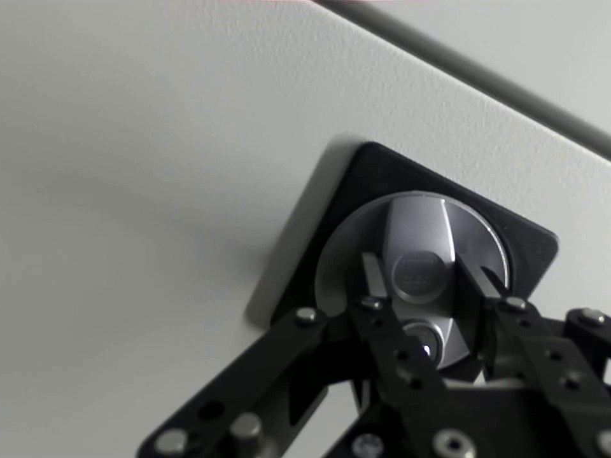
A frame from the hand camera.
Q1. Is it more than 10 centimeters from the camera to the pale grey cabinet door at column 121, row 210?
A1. Yes

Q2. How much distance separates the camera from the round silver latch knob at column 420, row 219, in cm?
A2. Close to 15.5 centimeters.

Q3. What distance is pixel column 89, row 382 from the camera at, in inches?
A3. Around 7.4 inches.

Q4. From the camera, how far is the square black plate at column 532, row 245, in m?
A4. Maybe 0.158 meters.

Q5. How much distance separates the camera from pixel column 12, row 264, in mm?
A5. Roughly 176 millimeters from the viewpoint.

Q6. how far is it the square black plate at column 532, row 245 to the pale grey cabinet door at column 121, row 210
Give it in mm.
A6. Straight line: 155 millimeters.

